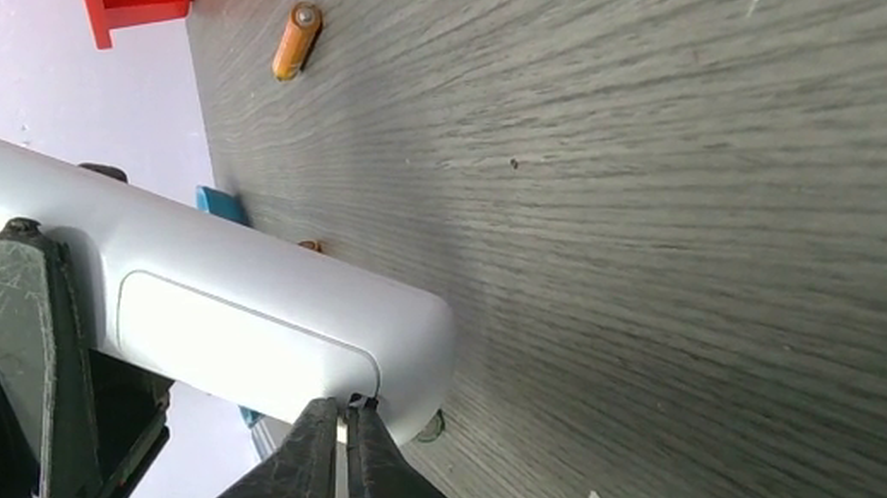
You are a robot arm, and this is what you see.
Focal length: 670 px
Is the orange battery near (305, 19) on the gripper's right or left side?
left
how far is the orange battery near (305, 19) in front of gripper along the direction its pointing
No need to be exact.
0.13 m
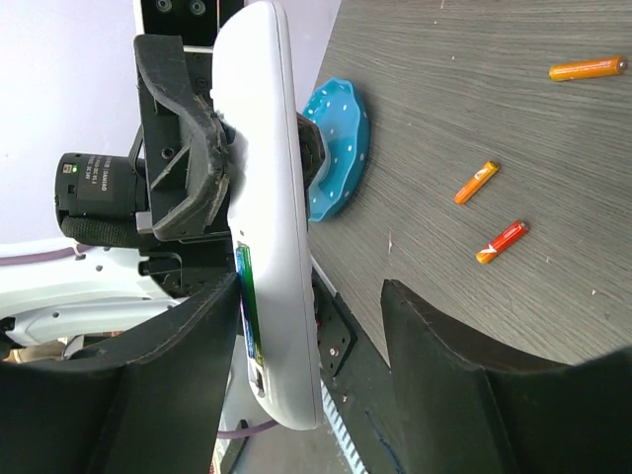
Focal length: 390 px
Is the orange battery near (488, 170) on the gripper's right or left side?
right
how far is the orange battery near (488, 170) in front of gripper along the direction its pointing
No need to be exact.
0.15 m
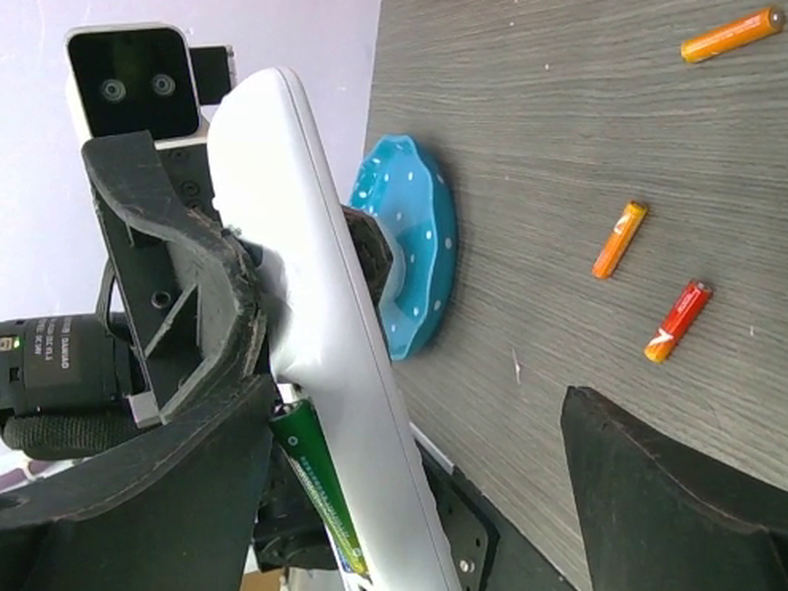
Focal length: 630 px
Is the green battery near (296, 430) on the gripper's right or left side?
left
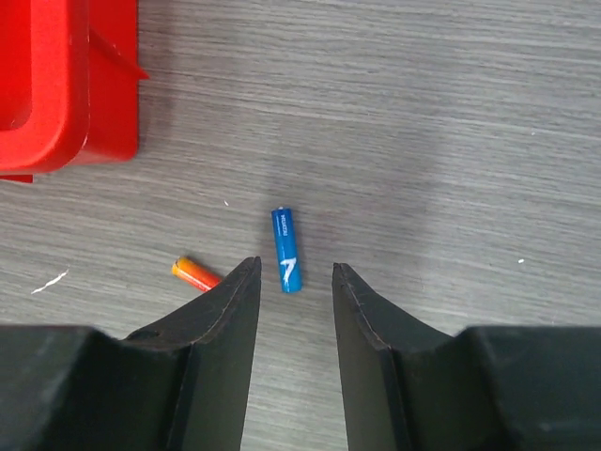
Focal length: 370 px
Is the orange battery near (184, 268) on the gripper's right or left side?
left
